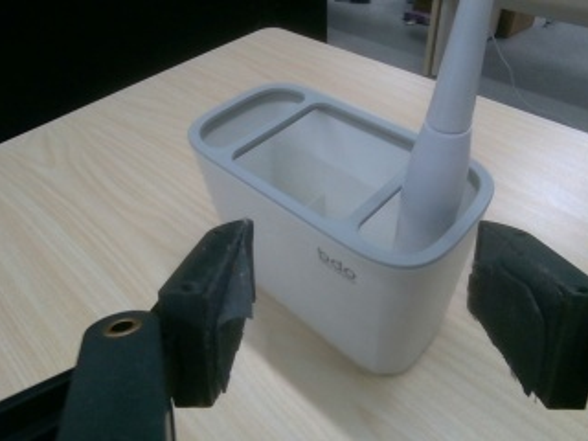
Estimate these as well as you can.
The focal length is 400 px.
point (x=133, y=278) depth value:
30 cm
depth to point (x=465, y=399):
21 cm
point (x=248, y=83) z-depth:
47 cm
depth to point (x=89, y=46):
82 cm
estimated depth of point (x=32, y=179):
39 cm
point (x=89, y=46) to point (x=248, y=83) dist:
53 cm
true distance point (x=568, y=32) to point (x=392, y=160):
238 cm
